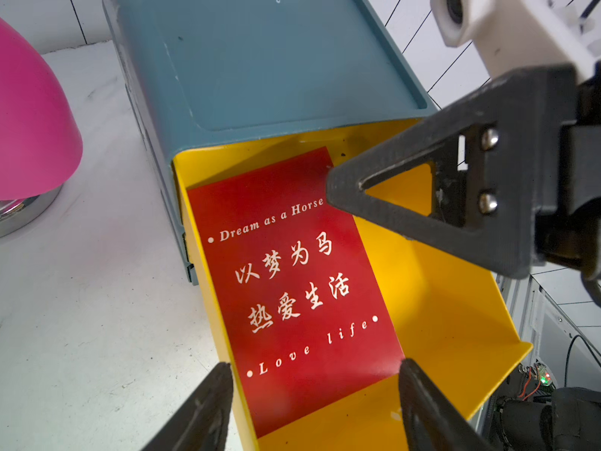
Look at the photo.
how far away is the red postcard near (296, 281) from the camera in this shot
I need it in m.
=> 0.153 m
Which lies at the greater depth: the spot at pixel (155, 312) or the teal cabinet near (269, 66)?
=> the spot at pixel (155, 312)
Find the real distance, not the image one, between the teal cabinet near (269, 66) and the red postcard near (296, 281). I need it in m.
=> 0.114 m
depth from camera for the spot at pixel (258, 109)
I need it in m.
=> 0.123 m
From where this photo was taken, how far away is the spot at pixel (111, 264) (m)?
=> 0.267 m
Guess how far the spot at pixel (254, 332) is from the lens. I need it in m.
=> 0.140 m
